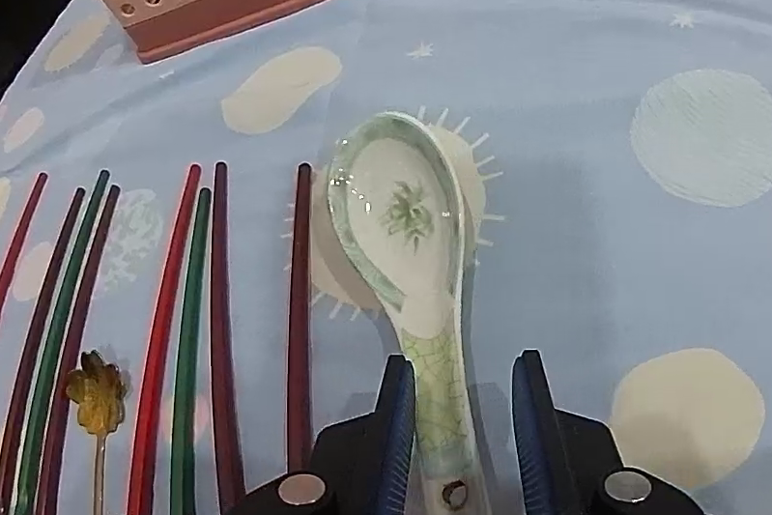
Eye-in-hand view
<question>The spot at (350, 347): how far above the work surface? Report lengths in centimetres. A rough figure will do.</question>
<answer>about 0 cm</answer>
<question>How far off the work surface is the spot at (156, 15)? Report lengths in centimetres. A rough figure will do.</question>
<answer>about 2 cm</answer>
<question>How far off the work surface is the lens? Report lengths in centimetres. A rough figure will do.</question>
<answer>about 14 cm</answer>
